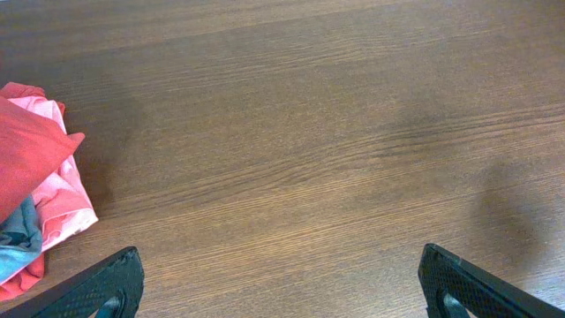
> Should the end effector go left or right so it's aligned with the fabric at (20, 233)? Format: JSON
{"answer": "left"}
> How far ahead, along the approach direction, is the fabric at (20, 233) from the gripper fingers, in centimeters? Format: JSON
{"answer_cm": 13.3}
